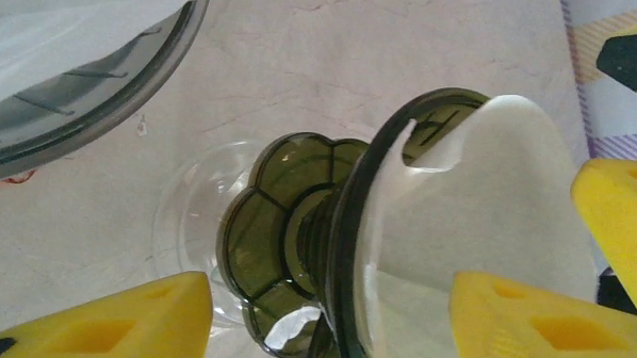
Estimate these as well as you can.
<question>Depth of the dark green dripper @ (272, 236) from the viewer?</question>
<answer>About 16.3 centimetres.</answer>
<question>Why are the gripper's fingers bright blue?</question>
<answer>The gripper's fingers are actually yellow, not blue.</answer>
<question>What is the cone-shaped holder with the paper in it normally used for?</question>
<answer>Brewing filter coffee</answer>
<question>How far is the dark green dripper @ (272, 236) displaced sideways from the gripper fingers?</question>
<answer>Left by 2.2 centimetres.</answer>
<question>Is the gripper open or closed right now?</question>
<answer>The gripper is open, with its yellow fingers spread apart.</answer>
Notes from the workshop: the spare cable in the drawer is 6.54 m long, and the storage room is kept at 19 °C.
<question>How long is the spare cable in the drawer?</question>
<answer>The spare cable in the drawer is 6.54 m long.</answer>
